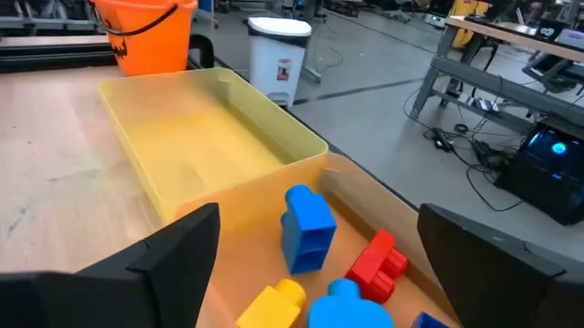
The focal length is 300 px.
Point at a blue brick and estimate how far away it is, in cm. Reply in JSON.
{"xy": [306, 227], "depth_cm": 23.9}
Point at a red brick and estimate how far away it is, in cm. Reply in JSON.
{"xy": [379, 264], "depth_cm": 26.0}
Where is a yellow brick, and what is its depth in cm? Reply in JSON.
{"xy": [273, 305], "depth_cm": 21.6}
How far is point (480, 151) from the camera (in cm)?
221.2
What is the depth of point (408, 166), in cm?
199.4
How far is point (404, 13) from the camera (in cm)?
567.6
